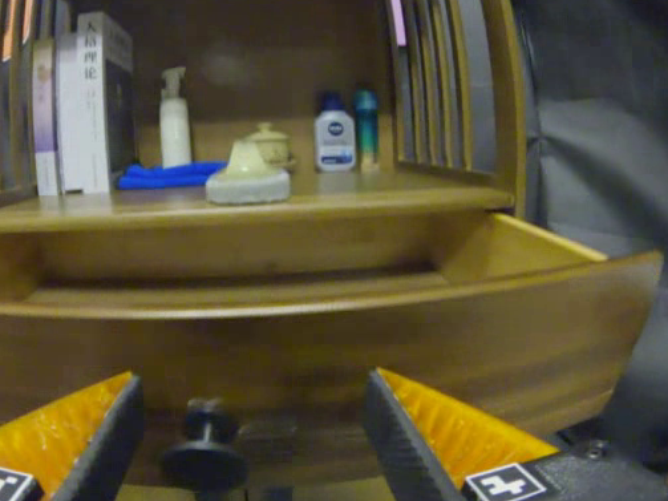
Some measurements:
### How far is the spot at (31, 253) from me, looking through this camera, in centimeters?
About 38.3 cm from the camera.

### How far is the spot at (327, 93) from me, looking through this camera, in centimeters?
About 61.6 cm from the camera.

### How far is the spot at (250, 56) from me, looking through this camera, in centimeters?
About 59.6 cm from the camera.

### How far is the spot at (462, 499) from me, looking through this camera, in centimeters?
About 7.4 cm from the camera.

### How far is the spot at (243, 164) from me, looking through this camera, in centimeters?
About 34.5 cm from the camera.

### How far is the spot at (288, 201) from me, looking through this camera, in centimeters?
About 35.6 cm from the camera.

